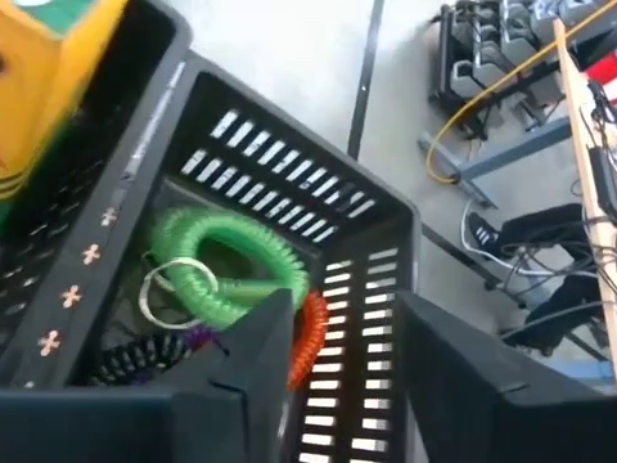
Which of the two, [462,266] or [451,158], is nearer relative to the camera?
[462,266]

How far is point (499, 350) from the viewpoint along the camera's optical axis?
0.071 m

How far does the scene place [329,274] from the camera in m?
0.202

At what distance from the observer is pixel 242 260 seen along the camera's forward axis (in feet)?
0.570

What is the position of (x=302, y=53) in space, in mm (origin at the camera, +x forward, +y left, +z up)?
(1838, 25, 788)

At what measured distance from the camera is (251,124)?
151 millimetres

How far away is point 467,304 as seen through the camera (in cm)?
204.3

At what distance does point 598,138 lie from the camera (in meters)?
1.564

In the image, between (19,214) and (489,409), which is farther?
(19,214)

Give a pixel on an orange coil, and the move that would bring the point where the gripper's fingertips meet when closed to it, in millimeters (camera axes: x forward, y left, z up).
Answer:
(311,328), offset (69, 10, -22)

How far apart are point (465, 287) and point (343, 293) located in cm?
205.9

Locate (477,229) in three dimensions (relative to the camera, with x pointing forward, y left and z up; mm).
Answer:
(2311, -948, 11)

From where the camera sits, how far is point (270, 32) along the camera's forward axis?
5.748 ft

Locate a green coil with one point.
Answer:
[225,263]

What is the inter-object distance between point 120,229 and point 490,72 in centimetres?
250.6

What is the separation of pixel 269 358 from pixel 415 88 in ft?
8.385

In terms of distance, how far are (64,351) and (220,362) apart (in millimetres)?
40

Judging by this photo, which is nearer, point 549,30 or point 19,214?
point 19,214

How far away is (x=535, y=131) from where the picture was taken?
2.064 m
